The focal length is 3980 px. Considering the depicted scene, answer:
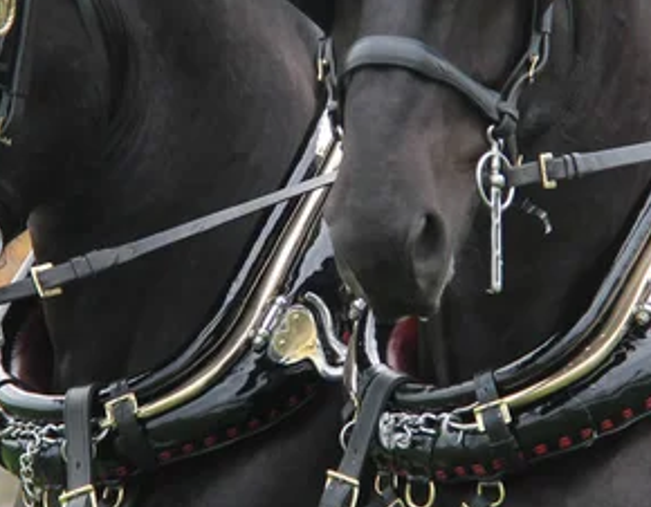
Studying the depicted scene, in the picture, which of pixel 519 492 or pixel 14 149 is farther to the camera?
pixel 14 149

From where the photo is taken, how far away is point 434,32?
5758 mm

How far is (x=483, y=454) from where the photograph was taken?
612 centimetres

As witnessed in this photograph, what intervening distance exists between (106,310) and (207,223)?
1.05ft

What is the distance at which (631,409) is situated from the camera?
601cm

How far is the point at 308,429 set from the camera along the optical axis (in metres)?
7.56

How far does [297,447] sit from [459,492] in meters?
1.24

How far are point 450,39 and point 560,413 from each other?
64cm

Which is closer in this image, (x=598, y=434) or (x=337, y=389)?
(x=598, y=434)

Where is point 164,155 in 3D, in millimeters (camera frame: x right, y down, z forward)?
(-316, -192, 7829)

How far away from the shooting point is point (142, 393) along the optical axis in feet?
24.8

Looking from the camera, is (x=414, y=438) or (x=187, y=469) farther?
(x=187, y=469)

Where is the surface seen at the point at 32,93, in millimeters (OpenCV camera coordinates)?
(-539, -295, 7313)

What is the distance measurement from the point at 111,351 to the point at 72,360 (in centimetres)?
12

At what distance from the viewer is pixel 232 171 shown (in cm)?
798

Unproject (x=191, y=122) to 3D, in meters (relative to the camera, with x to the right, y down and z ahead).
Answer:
(-0.26, -0.26, 7.88)

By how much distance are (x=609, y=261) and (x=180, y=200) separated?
1.69 meters

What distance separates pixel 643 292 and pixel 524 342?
11.9 inches

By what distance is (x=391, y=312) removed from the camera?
5734mm

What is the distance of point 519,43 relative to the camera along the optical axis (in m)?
5.92

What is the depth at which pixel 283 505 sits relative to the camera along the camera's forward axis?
743cm
